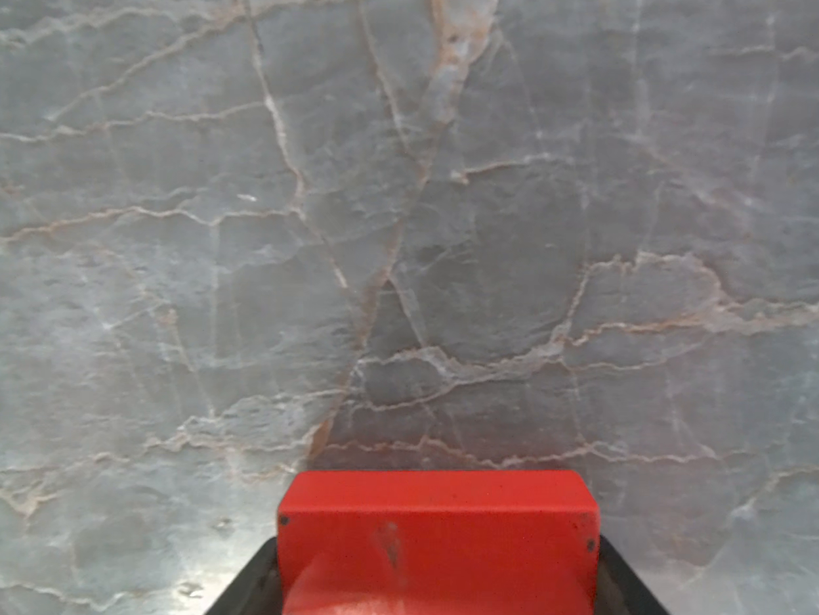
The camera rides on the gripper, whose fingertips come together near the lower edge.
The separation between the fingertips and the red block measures 1.7 cm.
